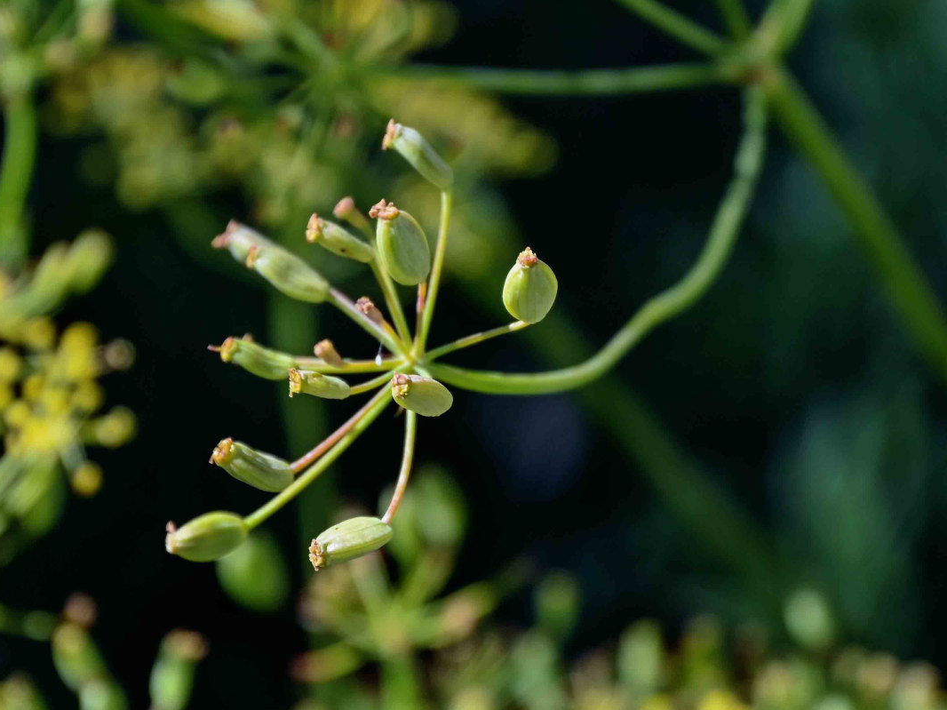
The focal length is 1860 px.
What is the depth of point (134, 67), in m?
0.200
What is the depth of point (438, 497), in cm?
17.1
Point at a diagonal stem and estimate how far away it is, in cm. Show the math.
Pixel: (658, 302)
Edges: (478, 391), (767, 122)
Apparent span = sqrt((767 - 478)^2 + (391 - 122)^2) = 395 px
Actual span ≈ 3.0 cm
Depth = focal length * actual span / apparent span = 1860 * 3.0 / 395 = 14.1 cm
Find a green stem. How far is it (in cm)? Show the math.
Pixel: (573, 79)
Edges: (385, 69), (730, 79)
Apparent span = sqrt((730 - 385)^2 + (79 - 69)^2) = 345 px
Actual span ≈ 2.8 cm
Depth = focal length * actual span / apparent span = 1860 * 2.8 / 345 = 15.1 cm
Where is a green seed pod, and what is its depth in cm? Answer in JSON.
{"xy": [348, 541], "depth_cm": 11.4}
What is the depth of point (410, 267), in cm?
11.7
